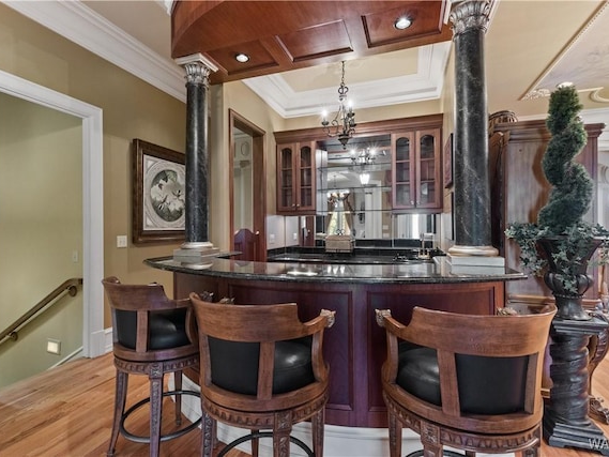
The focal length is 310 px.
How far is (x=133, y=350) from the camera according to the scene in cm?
157

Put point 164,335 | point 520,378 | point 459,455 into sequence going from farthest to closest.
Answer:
point 164,335
point 459,455
point 520,378

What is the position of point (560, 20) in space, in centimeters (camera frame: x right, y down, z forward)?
(210, -171, 263)

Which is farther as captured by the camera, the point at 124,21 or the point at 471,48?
the point at 124,21

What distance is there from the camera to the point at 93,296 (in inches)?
117

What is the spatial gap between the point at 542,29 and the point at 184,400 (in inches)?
163

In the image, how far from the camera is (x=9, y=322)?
3.47m

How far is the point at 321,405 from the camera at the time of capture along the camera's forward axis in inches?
51.1

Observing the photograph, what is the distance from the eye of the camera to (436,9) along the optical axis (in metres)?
1.98

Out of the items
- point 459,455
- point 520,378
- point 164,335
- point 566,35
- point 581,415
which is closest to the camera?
point 520,378

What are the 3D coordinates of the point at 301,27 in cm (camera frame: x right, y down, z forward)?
(-2, -135, 210)

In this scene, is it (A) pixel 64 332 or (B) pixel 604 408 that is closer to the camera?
(B) pixel 604 408

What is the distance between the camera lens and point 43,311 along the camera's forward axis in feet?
11.1

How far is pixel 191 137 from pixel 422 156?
3.00 m

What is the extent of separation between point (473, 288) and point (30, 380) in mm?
3467

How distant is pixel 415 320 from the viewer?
112cm

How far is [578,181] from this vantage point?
1.90m

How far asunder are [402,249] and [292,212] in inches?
66.2

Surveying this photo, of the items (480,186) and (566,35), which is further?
(566,35)

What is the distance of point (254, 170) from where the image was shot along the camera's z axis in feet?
14.8

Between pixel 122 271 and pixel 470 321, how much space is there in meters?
3.34

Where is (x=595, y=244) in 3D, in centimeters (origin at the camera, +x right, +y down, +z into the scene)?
(165, 9, 182)

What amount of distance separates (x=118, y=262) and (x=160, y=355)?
2074 mm
